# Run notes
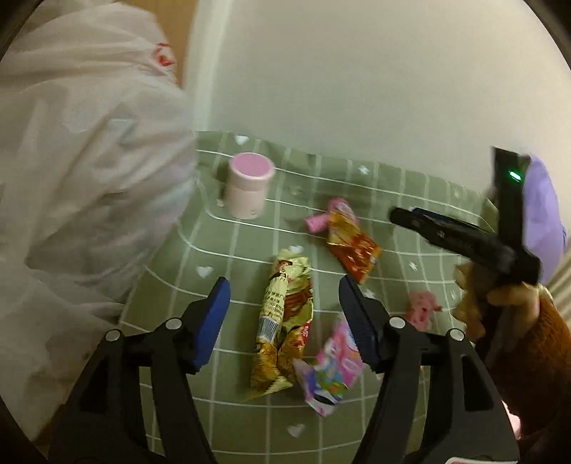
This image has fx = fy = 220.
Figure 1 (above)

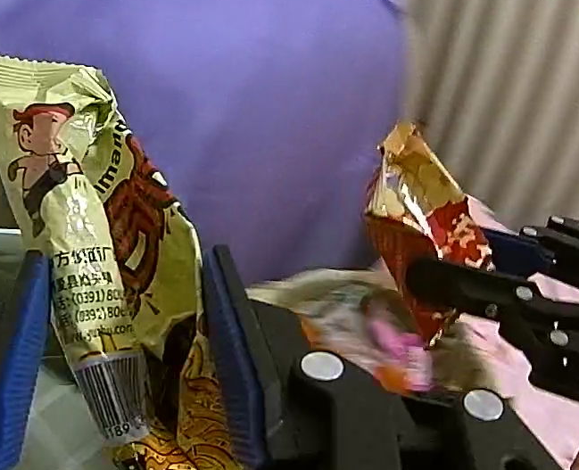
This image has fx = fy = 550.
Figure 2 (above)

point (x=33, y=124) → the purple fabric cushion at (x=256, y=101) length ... 40.1 centimetres
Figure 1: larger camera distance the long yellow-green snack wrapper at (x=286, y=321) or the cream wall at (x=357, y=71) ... the cream wall
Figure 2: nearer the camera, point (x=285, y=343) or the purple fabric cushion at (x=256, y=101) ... point (x=285, y=343)
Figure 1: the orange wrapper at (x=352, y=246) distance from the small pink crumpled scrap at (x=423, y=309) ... 12.4 centimetres
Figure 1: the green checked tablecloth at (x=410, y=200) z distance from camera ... 31.0 centimetres
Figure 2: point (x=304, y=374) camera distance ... 8.4 centimetres
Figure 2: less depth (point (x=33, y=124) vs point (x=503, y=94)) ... point (x=33, y=124)
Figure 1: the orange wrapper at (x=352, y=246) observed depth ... 25.4 centimetres
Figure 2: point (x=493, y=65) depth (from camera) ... 190.4 centimetres
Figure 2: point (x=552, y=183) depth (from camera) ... 197.6 centimetres
